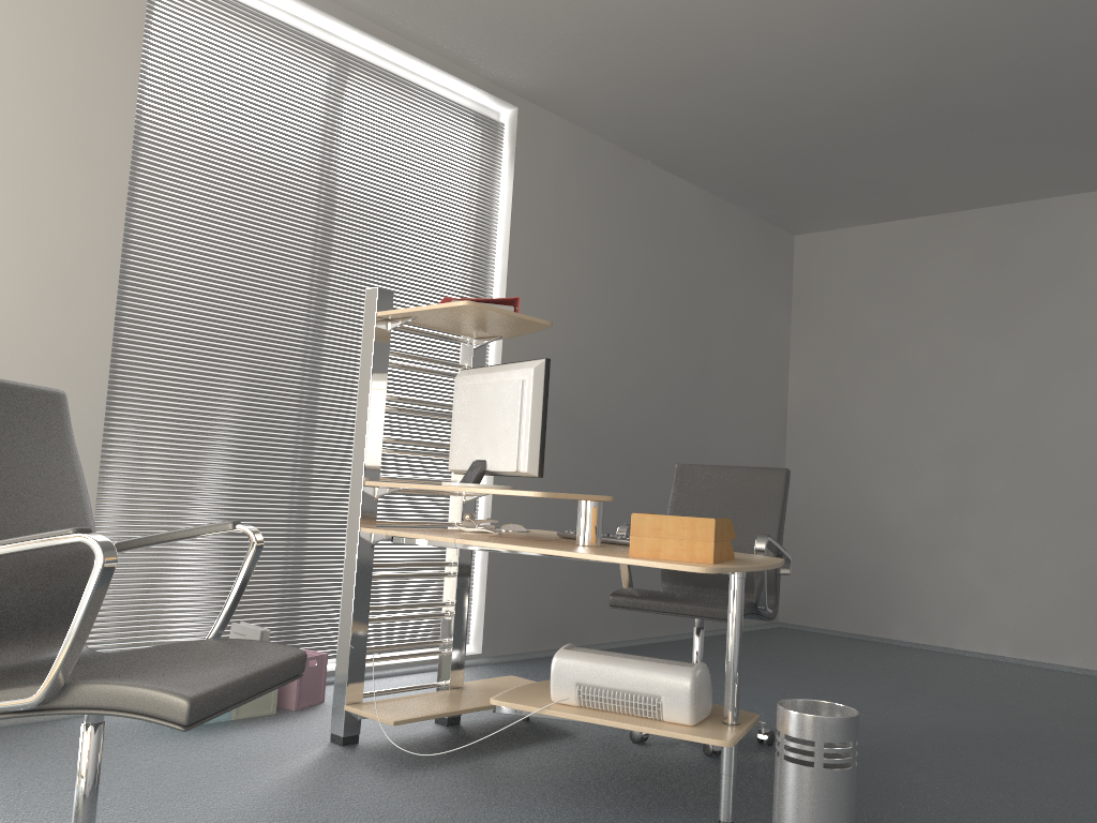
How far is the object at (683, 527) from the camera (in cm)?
263.6
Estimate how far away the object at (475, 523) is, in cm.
340.3
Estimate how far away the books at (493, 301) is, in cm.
335.9
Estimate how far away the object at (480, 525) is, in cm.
350.7
